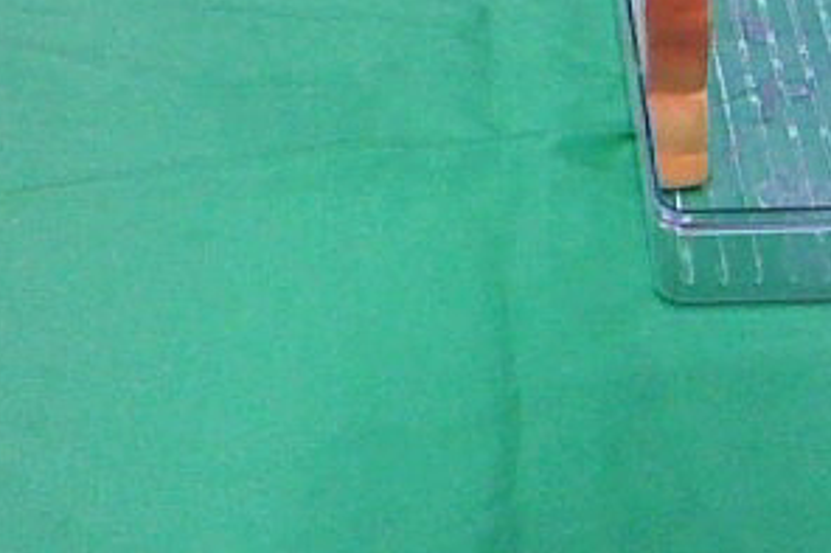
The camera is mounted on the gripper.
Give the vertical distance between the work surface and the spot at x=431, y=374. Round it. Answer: It's 0 centimetres up.
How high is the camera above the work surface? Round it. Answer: It's 36 centimetres up.
